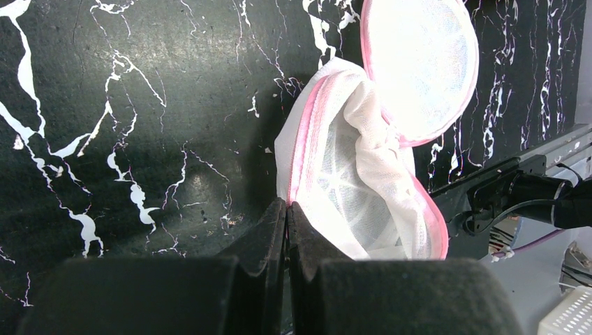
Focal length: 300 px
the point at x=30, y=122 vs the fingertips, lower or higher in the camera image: higher
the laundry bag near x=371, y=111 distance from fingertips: 127 millimetres
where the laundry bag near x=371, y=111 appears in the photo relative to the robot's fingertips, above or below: above
